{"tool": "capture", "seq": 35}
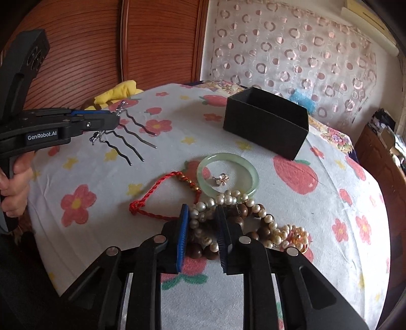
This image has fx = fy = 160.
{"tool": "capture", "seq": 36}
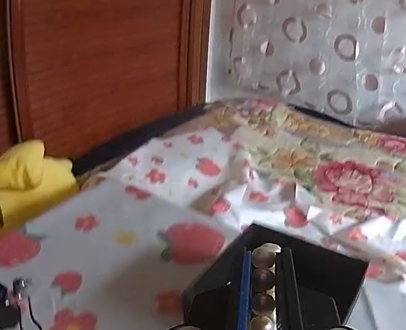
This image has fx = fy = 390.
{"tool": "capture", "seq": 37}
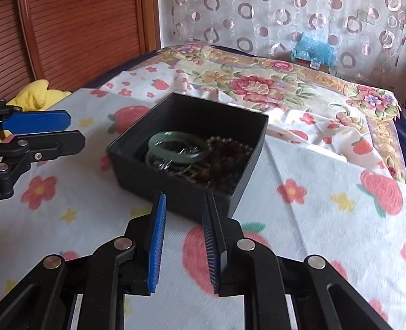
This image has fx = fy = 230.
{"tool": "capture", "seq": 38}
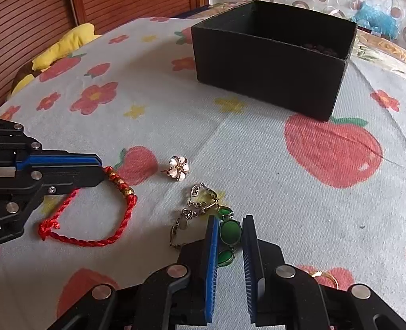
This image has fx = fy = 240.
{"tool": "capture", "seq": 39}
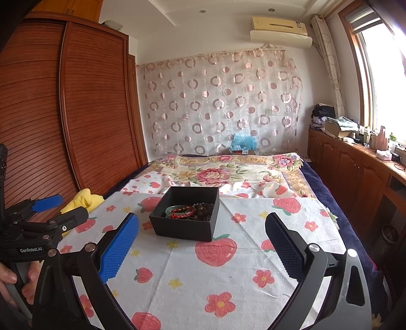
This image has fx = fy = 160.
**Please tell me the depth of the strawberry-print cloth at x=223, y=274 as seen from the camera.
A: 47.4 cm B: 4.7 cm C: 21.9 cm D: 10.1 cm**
C

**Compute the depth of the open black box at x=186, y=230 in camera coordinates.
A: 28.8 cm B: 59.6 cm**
A

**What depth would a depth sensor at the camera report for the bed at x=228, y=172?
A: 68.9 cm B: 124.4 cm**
B

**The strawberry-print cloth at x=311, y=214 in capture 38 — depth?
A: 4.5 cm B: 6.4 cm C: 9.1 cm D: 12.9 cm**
D

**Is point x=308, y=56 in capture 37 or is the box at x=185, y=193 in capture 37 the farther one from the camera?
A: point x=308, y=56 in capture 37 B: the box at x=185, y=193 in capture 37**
A

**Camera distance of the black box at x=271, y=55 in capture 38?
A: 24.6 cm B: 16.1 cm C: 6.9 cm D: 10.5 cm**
B

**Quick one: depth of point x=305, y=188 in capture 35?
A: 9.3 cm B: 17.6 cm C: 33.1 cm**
B

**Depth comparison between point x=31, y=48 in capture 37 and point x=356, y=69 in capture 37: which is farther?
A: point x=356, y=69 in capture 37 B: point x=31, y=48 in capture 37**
A

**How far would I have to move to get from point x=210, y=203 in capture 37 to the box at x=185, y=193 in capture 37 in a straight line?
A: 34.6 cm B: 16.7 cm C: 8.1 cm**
C

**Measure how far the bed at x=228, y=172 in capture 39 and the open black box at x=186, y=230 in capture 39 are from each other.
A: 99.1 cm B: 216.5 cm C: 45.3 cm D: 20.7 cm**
A

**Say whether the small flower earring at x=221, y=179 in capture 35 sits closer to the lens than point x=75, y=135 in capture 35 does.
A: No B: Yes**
A

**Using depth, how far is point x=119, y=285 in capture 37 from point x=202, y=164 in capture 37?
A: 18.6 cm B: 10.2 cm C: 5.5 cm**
A

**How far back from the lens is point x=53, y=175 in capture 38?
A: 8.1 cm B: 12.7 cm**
B

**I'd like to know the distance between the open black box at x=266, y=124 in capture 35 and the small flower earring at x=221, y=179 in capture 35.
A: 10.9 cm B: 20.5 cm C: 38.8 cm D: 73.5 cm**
A

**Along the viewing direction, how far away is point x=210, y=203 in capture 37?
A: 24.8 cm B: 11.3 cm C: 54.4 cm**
B

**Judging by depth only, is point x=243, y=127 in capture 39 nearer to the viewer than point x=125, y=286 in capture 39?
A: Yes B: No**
B

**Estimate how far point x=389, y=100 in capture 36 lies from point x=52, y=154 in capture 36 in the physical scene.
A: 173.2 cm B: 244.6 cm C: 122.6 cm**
A

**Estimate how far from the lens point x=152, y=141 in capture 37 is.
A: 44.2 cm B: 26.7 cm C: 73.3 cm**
B

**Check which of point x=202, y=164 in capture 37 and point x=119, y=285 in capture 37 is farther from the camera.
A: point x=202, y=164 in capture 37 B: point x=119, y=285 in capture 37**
A

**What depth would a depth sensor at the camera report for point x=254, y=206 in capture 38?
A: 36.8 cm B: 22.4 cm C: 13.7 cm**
C

